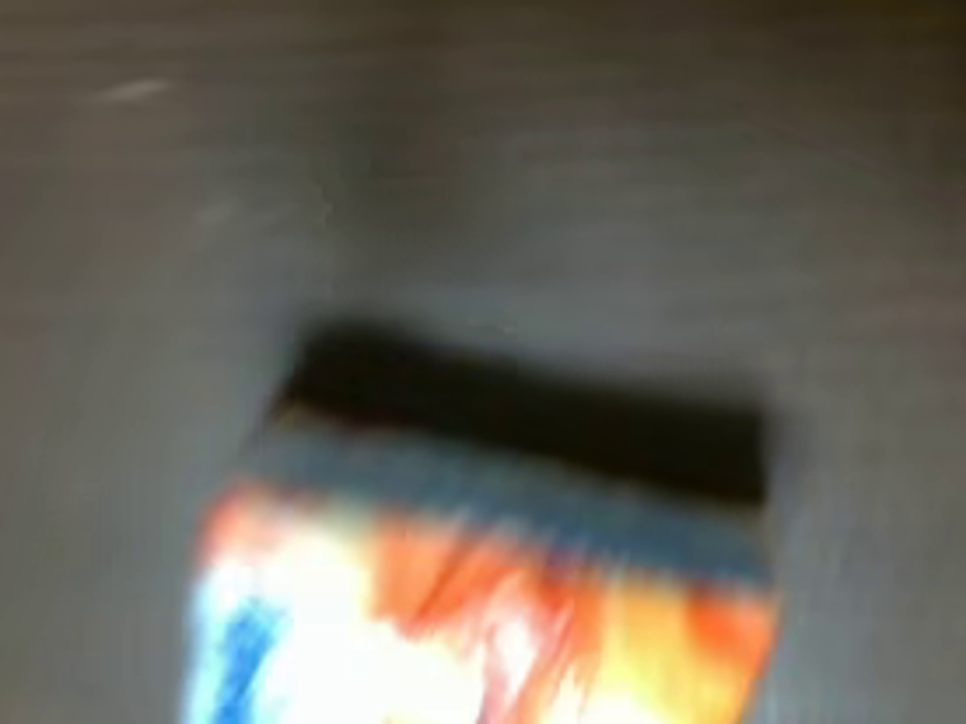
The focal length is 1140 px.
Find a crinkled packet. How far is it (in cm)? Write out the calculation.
Position in the image: (484, 613)
Edges: (194, 603), (745, 705)
Apparent size = sqrt((745 - 194)^2 + (705 - 603)^2) = 560 px
Physical size ≈ 6.5 cm
Depth = focal length * physical size / apparent size = 1140 * 6.5 / 560 = 13.2 cm
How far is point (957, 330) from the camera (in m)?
0.147
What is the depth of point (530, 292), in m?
0.151
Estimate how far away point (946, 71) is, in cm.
13.5
